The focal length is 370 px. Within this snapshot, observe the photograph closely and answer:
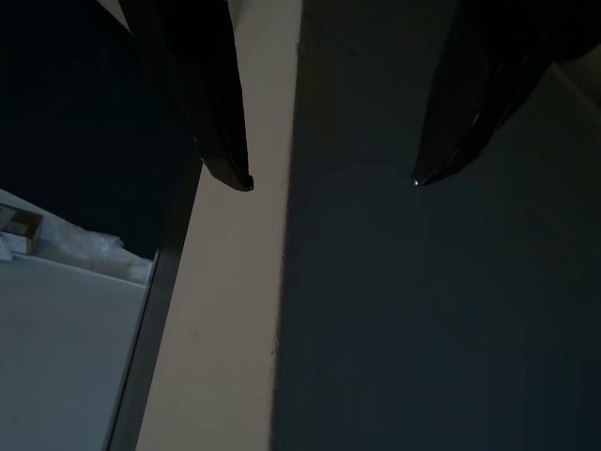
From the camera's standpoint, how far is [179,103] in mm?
72

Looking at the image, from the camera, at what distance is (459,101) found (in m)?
0.082

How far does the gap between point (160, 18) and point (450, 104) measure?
0.063 meters

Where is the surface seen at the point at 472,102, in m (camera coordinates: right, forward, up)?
(0.034, 0.077, 0.025)

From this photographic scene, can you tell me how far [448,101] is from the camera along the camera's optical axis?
0.291 ft

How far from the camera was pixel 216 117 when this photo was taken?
0.251ft

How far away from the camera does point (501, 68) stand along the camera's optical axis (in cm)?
6.9

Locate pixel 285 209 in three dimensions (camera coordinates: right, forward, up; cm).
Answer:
(-0.6, 11.9, 0.6)

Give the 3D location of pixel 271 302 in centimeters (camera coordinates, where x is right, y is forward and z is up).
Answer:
(-0.9, 10.9, -2.2)

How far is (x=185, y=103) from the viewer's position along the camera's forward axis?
2.83 inches

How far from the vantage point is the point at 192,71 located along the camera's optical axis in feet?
0.219

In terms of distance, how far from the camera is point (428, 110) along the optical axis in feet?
0.357

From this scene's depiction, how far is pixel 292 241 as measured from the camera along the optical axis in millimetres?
117
